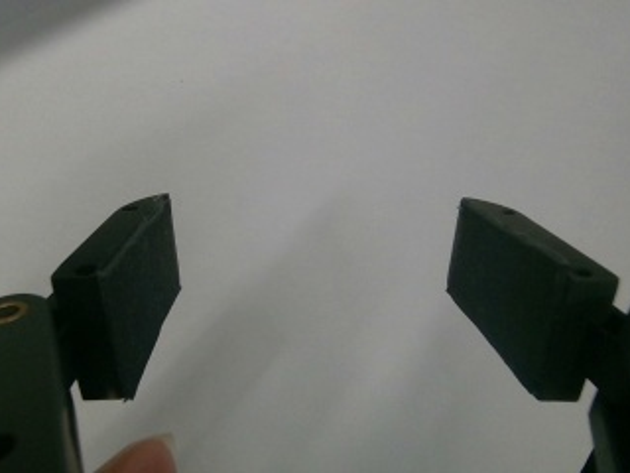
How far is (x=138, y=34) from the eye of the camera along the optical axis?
0.193 meters

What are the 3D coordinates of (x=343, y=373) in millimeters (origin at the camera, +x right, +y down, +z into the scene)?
(9, 46, 143)

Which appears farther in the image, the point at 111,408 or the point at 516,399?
the point at 516,399

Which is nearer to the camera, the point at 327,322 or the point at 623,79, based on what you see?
the point at 327,322

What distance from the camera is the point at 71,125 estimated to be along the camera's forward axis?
0.166m

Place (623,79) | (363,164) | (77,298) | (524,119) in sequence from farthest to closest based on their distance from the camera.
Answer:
(623,79) > (524,119) > (363,164) > (77,298)

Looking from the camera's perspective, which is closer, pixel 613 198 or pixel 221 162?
pixel 221 162

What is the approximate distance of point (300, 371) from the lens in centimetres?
14.1

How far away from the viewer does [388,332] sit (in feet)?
0.499

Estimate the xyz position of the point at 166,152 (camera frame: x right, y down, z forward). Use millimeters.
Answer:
(-60, -34, 168)

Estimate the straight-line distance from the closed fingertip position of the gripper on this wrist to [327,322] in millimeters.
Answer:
47

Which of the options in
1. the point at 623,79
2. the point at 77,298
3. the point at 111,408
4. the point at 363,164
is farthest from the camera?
the point at 623,79

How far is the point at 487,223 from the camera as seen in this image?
0.097m

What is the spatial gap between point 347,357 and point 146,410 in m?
0.066

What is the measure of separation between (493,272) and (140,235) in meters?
0.075

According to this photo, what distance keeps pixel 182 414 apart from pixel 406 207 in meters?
0.113

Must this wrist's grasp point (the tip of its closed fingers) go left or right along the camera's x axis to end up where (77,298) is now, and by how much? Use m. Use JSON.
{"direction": "left", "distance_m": 0.042}

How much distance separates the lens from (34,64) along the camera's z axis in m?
0.176

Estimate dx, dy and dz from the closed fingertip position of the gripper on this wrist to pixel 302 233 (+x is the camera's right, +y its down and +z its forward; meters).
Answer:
(-0.007, -0.003, 0.051)

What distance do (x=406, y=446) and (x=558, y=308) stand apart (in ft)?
0.264

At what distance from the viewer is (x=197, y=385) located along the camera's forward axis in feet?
0.437

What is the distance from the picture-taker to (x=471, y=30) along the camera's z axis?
0.233 metres

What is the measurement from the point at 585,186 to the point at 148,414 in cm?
20.2

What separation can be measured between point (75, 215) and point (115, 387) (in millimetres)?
97

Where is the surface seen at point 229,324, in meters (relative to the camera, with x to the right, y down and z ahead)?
(-0.029, 0.030, 0.143)

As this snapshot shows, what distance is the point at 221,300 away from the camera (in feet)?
0.481

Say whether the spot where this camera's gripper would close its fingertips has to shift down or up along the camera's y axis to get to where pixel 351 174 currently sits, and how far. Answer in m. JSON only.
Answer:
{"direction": "up", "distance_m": 0.028}
